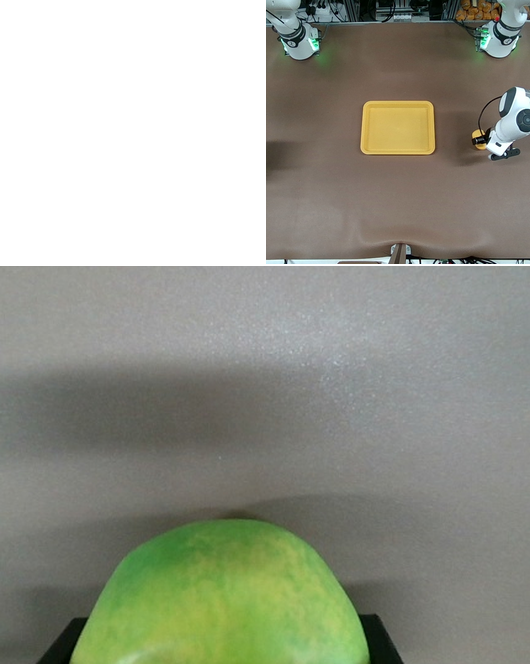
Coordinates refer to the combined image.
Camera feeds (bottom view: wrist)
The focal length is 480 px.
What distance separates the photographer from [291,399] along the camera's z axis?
165 mm

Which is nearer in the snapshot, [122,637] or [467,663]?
[122,637]

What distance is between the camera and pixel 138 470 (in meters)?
0.166

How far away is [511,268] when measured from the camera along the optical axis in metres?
0.161

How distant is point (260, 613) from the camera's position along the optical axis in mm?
110

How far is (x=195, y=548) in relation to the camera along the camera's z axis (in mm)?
121

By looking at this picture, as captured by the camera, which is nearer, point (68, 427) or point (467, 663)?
point (68, 427)

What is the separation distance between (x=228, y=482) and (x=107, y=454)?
0.043 m

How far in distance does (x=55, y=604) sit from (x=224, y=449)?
8.3 cm

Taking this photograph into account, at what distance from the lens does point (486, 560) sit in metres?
0.178

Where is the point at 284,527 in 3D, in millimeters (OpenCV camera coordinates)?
(7, 22, 172)

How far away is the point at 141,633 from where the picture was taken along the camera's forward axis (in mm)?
107

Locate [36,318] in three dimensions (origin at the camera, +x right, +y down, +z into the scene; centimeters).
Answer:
(-7.6, -4.9, 15.6)

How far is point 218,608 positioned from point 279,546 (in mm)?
25

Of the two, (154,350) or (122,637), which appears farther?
(154,350)

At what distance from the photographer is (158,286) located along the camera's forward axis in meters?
0.156

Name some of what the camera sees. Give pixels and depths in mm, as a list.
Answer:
- apple (218, 626): 107 mm

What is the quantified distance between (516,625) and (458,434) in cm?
7.8
